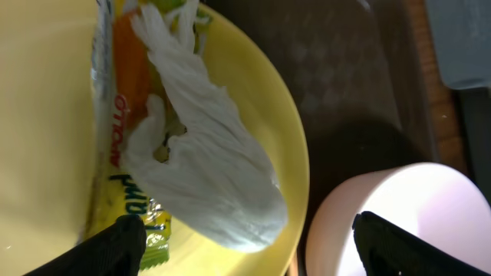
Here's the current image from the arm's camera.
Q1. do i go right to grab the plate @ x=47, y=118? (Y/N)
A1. N

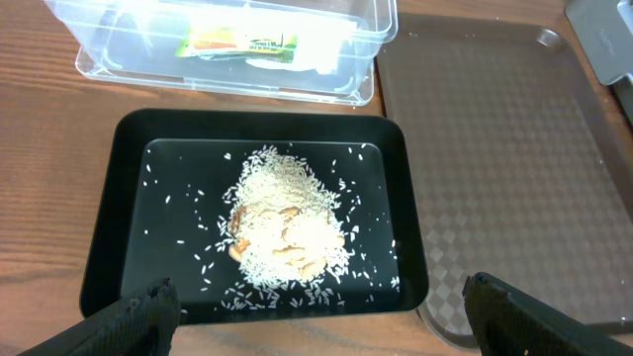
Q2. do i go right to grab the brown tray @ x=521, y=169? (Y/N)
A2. Y

